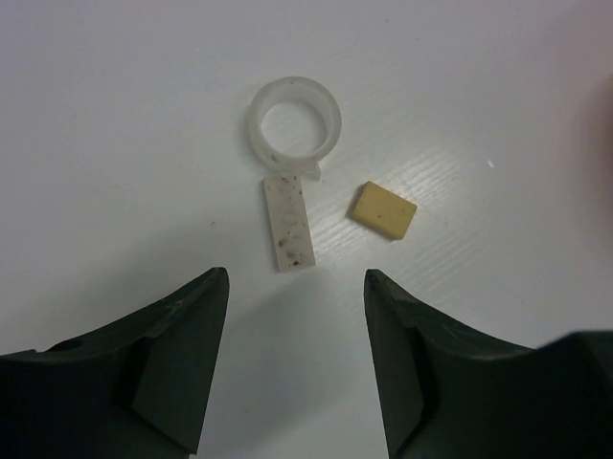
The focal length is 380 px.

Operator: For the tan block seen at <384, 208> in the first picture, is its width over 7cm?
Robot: No.
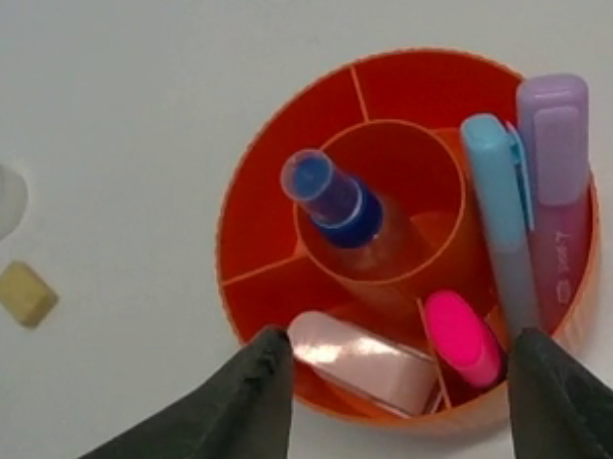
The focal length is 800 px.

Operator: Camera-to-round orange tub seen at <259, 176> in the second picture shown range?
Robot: 33.0cm.
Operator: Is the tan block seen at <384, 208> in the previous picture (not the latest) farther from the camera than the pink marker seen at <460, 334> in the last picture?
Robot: No.
